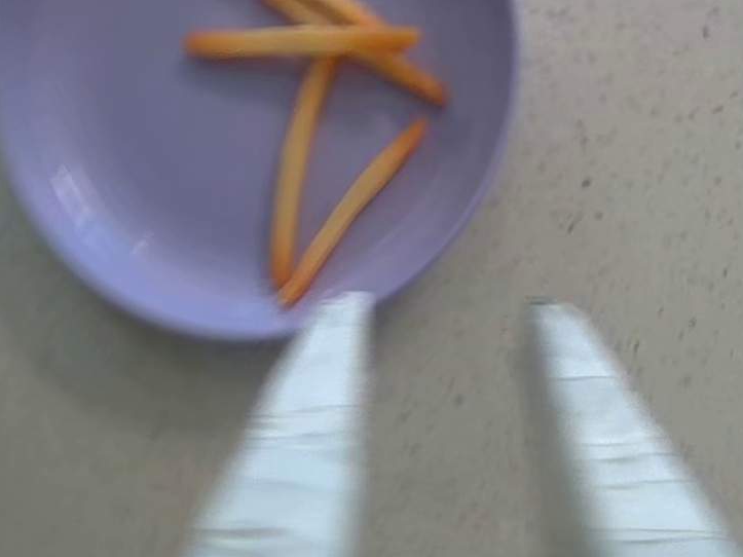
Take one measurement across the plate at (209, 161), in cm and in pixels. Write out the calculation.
Real size ≈ 18.5 cm
Opposite edges: (4, 161), (498, 161)
Size in pixels = 498 − 4 = 494 px
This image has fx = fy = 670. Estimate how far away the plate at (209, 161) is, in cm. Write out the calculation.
Distance = focal length × real size ÷ size in pixels = 670 × 18.5 ÷ 494 = 25.1 cm
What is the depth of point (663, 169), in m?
0.255
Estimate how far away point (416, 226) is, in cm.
24.9
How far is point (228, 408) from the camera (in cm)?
27.6
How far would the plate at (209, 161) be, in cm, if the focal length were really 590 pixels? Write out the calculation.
Distance = focal length × real size ÷ size in pixels = 590 × 18.5 ÷ 494 = 22.1 cm
